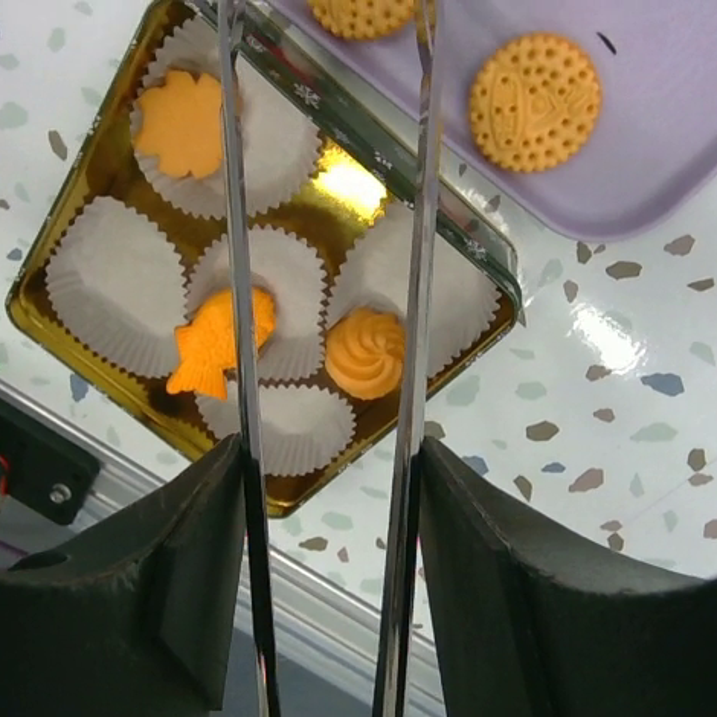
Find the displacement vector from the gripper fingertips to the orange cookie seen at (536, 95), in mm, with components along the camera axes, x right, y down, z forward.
(75, -121, 70)
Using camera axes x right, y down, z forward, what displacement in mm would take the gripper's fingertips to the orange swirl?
(15, -32, 117)
